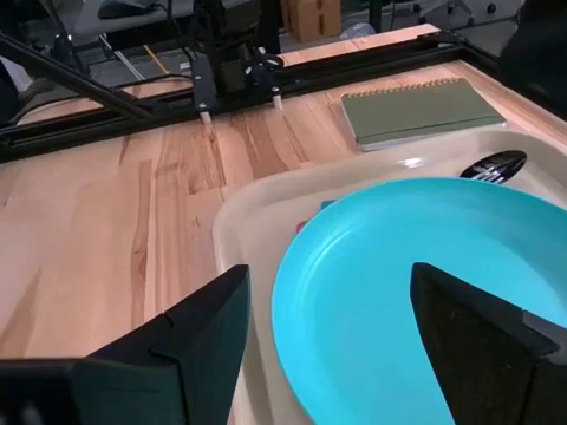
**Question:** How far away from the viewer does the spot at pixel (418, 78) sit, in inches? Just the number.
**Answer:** 22.1

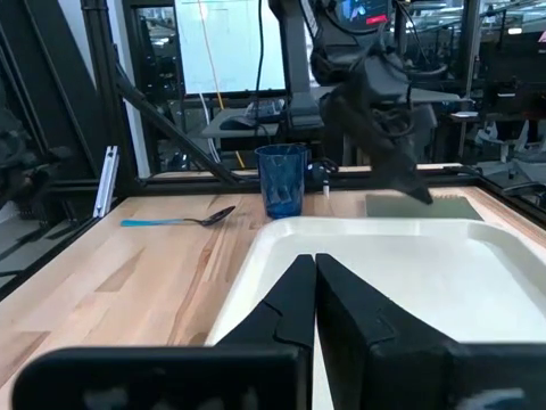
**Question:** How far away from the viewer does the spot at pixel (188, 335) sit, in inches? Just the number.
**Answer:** 14.3

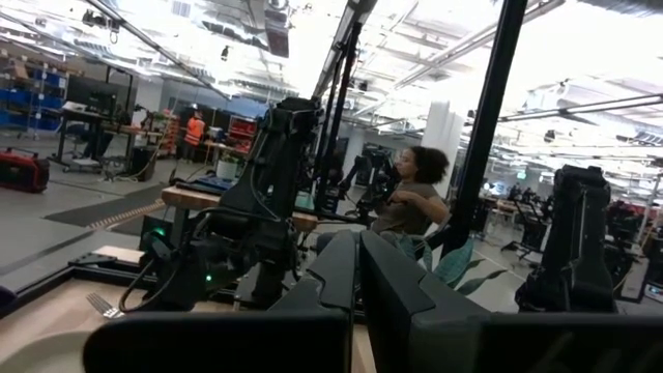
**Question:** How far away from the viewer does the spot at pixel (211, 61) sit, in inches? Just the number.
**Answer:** 192.8

